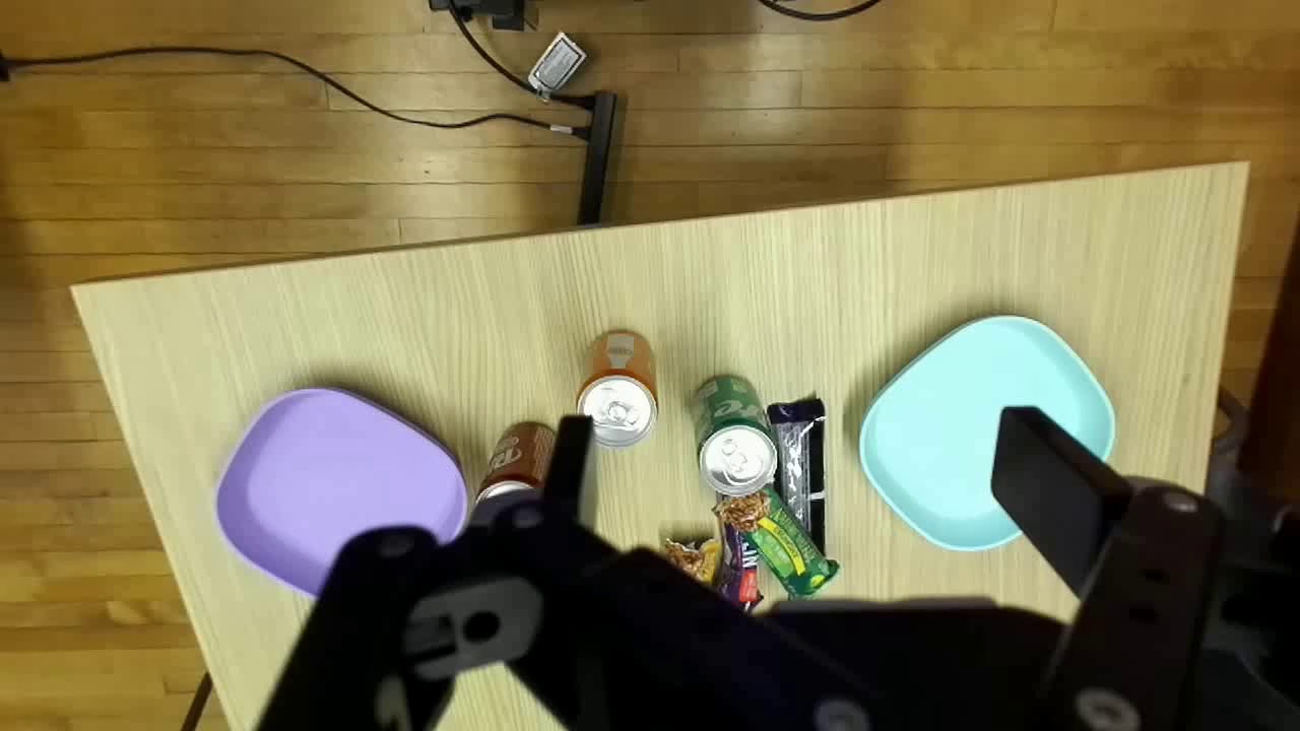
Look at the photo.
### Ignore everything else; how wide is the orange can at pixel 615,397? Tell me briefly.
Approximately 5.0 cm.

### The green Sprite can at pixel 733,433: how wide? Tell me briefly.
The green Sprite can at pixel 733,433: about 5.0 cm.

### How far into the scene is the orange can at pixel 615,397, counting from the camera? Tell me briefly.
It's about 50.2 cm away.

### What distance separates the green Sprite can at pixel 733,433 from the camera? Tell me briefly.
Maybe 51.1 cm.

